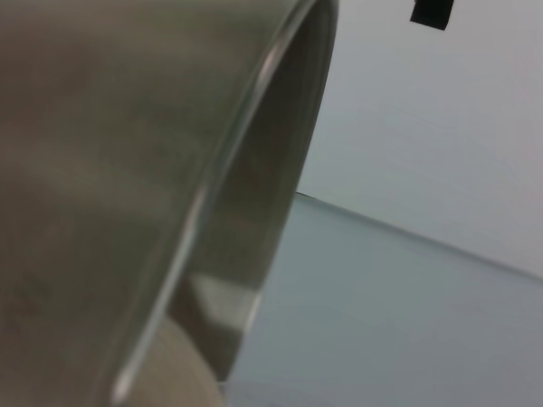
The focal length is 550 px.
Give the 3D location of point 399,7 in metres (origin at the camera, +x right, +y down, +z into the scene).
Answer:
(0.161, -0.247, 0.694)

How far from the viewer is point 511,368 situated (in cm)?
61.4

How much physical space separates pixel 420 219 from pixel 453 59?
23.6 cm

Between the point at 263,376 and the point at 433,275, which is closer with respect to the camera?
the point at 263,376

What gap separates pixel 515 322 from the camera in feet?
2.296

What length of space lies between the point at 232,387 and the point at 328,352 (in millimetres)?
117

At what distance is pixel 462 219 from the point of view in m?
0.798

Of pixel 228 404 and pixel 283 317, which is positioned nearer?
pixel 228 404

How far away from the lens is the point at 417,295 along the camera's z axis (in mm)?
692

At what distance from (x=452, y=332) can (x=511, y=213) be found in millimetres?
227

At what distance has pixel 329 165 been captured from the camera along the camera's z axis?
2.674ft

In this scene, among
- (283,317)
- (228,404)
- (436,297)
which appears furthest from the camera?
(436,297)

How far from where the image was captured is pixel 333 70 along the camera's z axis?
75.2 centimetres

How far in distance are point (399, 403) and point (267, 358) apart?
13.1 centimetres

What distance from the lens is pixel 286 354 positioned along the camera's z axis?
533mm

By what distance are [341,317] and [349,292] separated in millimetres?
52

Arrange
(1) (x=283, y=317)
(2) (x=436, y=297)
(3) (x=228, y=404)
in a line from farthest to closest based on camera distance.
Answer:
1. (2) (x=436, y=297)
2. (1) (x=283, y=317)
3. (3) (x=228, y=404)

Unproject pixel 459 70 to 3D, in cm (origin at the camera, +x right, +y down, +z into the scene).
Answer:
(24.1, -17.0, 70.8)

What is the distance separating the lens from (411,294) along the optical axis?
27.15 inches

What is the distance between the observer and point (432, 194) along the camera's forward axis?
793 mm

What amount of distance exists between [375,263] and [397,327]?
126mm

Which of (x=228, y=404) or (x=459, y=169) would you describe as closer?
(x=228, y=404)

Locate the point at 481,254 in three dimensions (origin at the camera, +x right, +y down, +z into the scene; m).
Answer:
(0.312, 0.076, 0.815)
